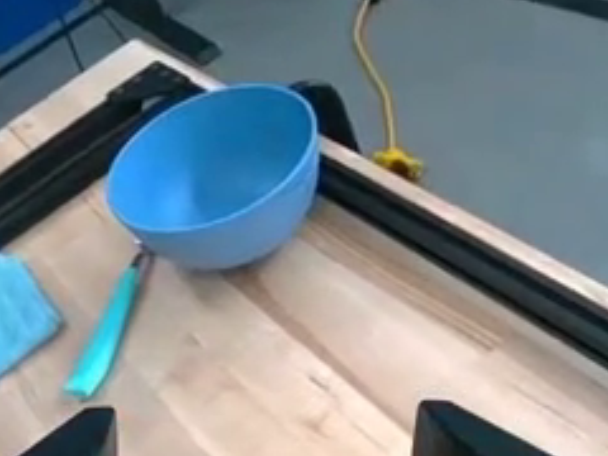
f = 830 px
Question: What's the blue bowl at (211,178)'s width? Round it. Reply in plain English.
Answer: Edge to edge, the blue bowl at (211,178) spans 14 centimeters.

